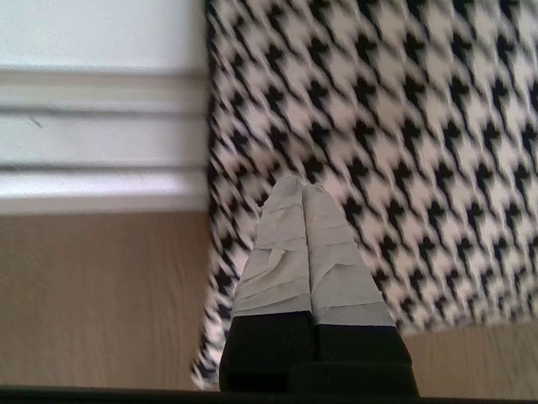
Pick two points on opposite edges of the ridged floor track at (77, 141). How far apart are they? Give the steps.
True size ≈ 10.2 cm
Opposite edges: (76, 72), (79, 211)
Size in pixels = √((79 − 76)² + (211 − 72)²) = 139 px
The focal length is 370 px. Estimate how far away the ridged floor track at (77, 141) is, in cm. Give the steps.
Depth = focal length × true size / size in pixels = 370 × 10.2 / 139 = 27.2 cm
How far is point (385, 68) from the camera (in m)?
0.18
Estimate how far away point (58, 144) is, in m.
0.27
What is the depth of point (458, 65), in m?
0.18
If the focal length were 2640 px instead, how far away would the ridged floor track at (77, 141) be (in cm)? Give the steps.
Depth = focal length × true size / size in pixels = 2640 × 10.2 / 139 = 193.7 cm
